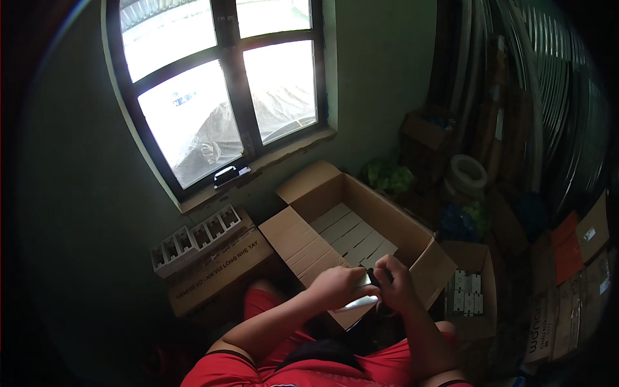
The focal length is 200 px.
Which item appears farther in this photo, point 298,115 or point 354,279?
point 298,115

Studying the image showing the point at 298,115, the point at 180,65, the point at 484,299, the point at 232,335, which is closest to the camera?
the point at 232,335

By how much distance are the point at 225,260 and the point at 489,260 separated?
1.174 m

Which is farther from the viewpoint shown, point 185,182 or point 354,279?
point 185,182

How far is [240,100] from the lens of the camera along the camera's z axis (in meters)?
0.639

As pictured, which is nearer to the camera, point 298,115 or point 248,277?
point 248,277

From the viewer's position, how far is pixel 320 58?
0.720m

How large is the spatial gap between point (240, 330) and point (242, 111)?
2.360ft

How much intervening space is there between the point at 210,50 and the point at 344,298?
806mm

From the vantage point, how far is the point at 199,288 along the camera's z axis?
564mm

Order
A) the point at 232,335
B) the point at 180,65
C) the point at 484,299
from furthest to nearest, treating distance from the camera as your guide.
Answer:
the point at 484,299 → the point at 180,65 → the point at 232,335

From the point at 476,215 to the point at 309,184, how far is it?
1029 millimetres

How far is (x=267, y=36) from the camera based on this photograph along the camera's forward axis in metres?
0.520

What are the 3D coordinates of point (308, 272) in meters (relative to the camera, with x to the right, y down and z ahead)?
(-0.034, 0.223, 0.572)

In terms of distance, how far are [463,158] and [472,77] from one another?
1035mm

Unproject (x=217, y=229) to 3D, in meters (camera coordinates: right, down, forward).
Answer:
(-0.408, 0.120, 0.706)

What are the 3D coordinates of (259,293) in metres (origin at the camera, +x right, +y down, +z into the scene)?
(-0.208, 0.323, 0.600)

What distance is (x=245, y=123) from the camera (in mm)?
716

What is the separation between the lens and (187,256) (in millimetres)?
609

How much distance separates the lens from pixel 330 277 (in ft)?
1.188

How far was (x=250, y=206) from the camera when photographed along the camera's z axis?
818mm

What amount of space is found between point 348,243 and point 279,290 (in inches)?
14.09

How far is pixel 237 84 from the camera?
1.925 ft
